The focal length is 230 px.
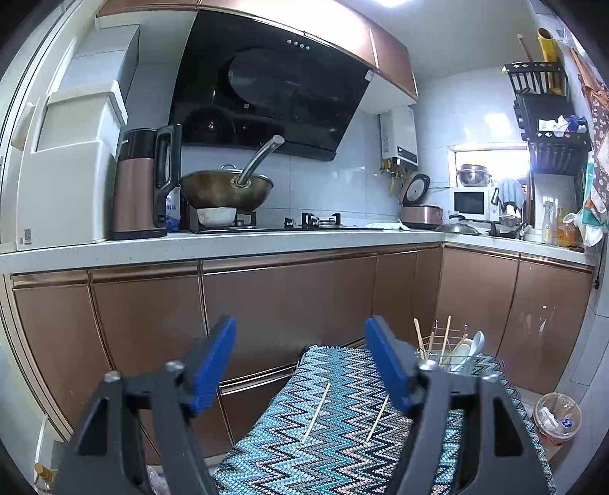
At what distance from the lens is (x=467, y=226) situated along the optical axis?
3.547 ft

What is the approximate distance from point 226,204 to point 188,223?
0.20 meters

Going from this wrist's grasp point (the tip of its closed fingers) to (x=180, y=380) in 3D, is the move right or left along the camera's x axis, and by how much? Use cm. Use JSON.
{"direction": "left", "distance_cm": 4.9}

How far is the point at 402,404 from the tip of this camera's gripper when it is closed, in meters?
0.07

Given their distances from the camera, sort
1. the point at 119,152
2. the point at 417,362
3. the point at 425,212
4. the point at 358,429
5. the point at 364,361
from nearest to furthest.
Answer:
the point at 417,362 → the point at 358,429 → the point at 119,152 → the point at 364,361 → the point at 425,212

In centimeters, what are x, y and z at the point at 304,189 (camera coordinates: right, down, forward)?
(1.8, -36.8, 124.8)

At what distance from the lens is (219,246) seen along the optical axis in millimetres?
481

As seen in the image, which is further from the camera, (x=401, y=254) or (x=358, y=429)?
(x=401, y=254)

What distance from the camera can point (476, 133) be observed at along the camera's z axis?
121.8 centimetres

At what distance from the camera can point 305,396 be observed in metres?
0.45

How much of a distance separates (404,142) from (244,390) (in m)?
1.78

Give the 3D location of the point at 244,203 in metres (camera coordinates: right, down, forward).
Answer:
(-0.182, -0.168, 0.713)

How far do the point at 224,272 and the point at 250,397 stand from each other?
1.219 feet

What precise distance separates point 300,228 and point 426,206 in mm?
1169

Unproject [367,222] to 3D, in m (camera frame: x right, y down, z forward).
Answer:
(0.449, -0.234, 1.546)

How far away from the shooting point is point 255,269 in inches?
21.17

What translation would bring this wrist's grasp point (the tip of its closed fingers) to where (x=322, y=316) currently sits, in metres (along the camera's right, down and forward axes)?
(0.064, 0.145, 0.549)

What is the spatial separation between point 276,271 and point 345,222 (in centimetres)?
95.7

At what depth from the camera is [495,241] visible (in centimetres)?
83.5

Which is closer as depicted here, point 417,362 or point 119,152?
point 417,362

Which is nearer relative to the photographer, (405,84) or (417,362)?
(417,362)

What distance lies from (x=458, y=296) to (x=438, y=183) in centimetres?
99.5

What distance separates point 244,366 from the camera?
55.8cm

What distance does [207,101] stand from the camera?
2.375ft

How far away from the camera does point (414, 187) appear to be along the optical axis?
156.1cm

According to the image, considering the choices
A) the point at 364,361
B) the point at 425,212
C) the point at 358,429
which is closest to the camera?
the point at 358,429

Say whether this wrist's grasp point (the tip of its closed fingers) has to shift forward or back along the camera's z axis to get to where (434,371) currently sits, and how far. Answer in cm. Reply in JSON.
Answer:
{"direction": "back", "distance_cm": 5.7}
